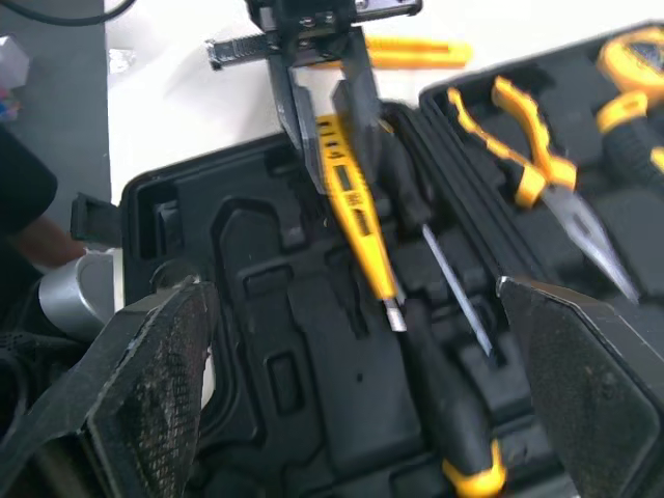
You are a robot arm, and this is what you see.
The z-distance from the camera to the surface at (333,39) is 206 mm.
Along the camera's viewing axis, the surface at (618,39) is 275 mm out.
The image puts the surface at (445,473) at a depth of 167 mm.
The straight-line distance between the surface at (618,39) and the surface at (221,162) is 284 mm.
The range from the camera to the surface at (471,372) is 178 mm.
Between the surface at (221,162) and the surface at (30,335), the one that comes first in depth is the surface at (221,162).
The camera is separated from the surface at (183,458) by 73 mm.
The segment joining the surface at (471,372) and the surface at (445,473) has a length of 43 mm.
